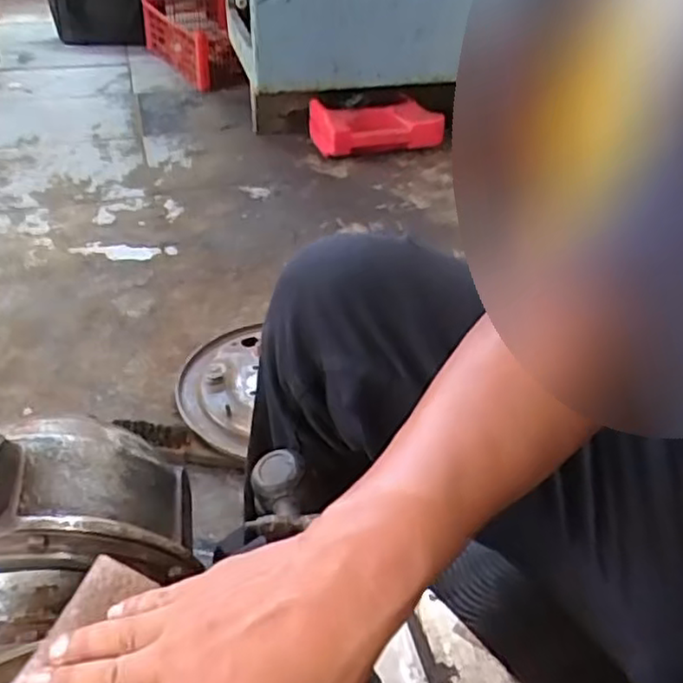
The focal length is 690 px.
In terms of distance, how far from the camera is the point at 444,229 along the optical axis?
1356 millimetres

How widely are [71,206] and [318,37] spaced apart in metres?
0.583

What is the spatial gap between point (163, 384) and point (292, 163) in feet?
2.294

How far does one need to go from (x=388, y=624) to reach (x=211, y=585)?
84 mm

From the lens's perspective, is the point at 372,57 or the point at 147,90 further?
the point at 147,90

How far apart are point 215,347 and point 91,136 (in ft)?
2.719

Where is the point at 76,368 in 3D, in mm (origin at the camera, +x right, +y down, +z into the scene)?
(-389, 40, 1026)

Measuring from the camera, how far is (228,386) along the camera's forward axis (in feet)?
3.124

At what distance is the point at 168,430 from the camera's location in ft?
2.890

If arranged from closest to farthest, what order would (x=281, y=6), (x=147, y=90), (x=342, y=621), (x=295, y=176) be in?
(x=342, y=621) < (x=281, y=6) < (x=295, y=176) < (x=147, y=90)

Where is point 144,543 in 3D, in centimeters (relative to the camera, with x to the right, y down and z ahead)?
(-11.4, 11.7, 40.5)

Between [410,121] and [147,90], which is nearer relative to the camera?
[410,121]

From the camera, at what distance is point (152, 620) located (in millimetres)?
323

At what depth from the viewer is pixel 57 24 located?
202.4cm

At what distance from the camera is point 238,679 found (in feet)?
0.900

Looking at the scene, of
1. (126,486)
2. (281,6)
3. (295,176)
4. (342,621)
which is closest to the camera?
(342,621)

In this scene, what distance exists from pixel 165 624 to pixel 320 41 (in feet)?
4.090

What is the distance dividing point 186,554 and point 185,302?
0.748m

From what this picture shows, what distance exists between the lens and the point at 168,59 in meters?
1.972

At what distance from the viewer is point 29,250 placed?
1.231 metres

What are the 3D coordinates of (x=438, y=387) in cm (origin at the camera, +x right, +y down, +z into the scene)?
(4.8, 2.2, 33.9)

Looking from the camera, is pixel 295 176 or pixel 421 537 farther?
pixel 295 176

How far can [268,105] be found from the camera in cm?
148.0
